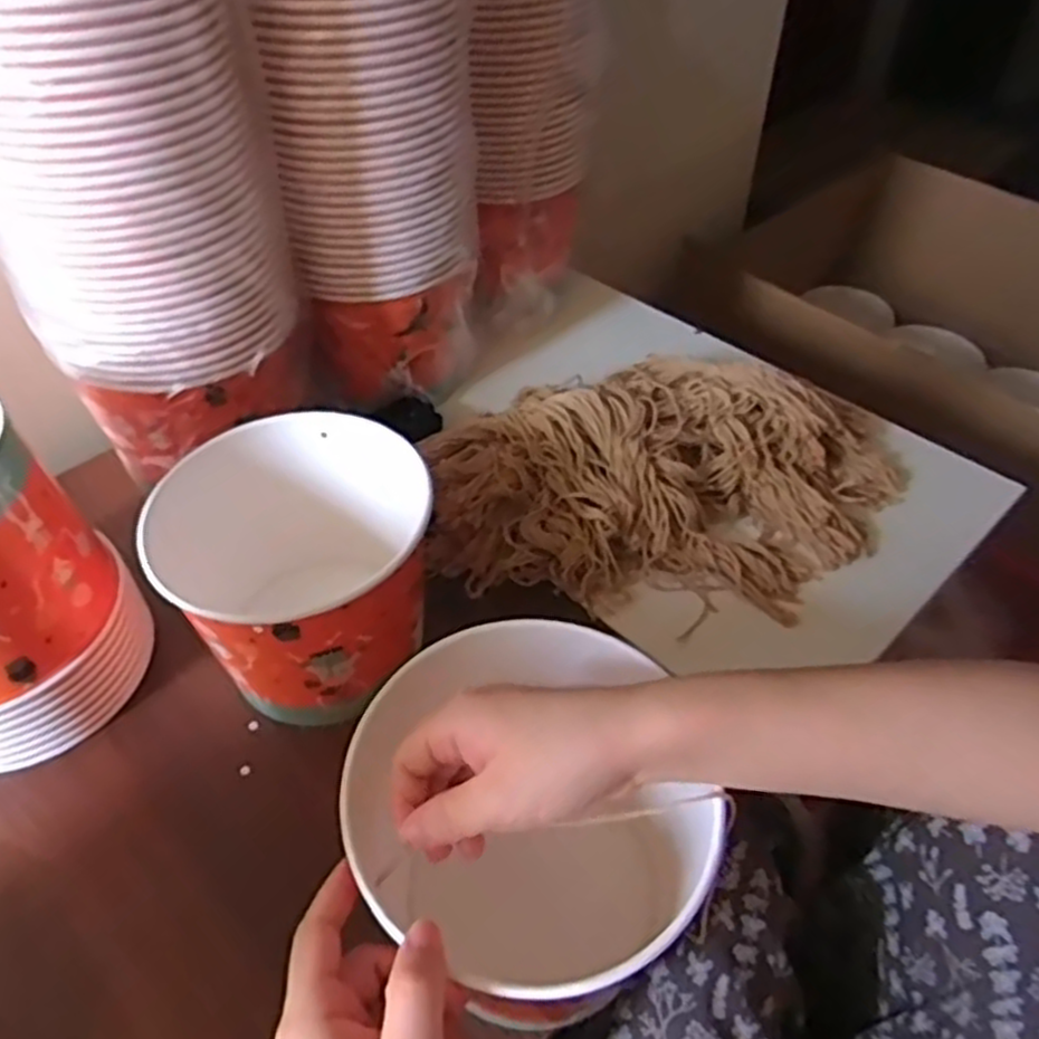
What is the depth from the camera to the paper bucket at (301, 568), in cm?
51.9
